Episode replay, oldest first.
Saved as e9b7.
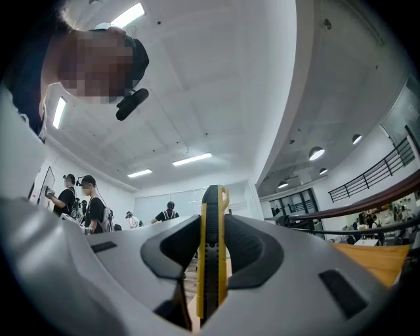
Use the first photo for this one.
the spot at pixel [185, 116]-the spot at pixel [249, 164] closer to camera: The spot at pixel [185, 116]
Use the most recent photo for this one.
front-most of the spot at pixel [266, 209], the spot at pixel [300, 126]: The spot at pixel [300, 126]
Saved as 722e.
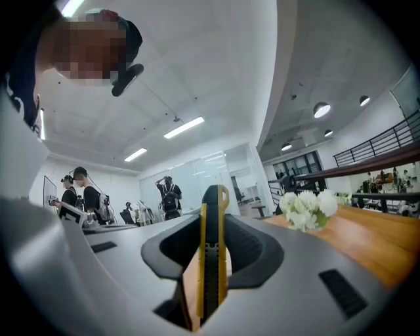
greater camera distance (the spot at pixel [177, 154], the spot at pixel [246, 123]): The spot at pixel [177, 154]
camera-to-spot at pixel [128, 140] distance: 350 cm
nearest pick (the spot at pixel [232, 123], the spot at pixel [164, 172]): The spot at pixel [232, 123]
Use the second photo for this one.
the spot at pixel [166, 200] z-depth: 192 cm
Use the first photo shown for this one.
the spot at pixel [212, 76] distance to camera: 183 cm
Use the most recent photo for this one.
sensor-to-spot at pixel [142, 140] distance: 371 cm
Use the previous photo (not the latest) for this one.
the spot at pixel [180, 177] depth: 427 cm
